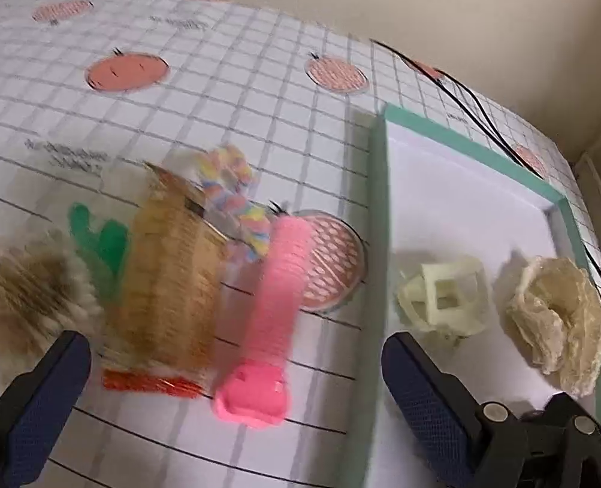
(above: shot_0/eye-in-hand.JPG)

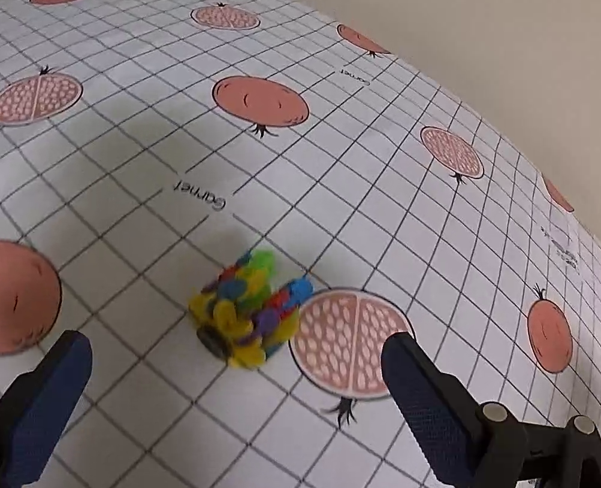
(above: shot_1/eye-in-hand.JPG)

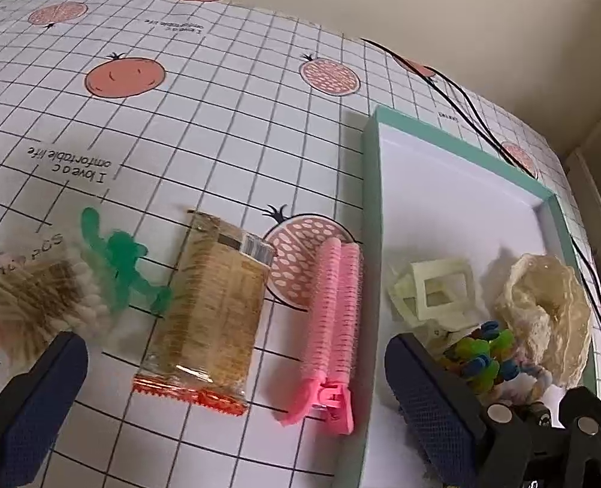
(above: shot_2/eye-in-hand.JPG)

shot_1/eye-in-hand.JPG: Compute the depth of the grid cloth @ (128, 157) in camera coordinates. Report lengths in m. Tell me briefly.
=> Measured from the camera, the grid cloth @ (128, 157) is 0.191 metres away.
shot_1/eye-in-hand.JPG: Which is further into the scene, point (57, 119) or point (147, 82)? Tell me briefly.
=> Checking point (57, 119) against point (147, 82), the farther from the camera turns out to be point (147, 82).
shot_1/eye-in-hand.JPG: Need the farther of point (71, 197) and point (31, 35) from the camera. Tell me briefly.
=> Between point (31, 35) and point (71, 197), the one that lies farther from the camera is point (31, 35).
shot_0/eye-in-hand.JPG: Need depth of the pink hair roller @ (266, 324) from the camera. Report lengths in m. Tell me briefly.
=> The pink hair roller @ (266, 324) is at a depth of 0.159 metres.
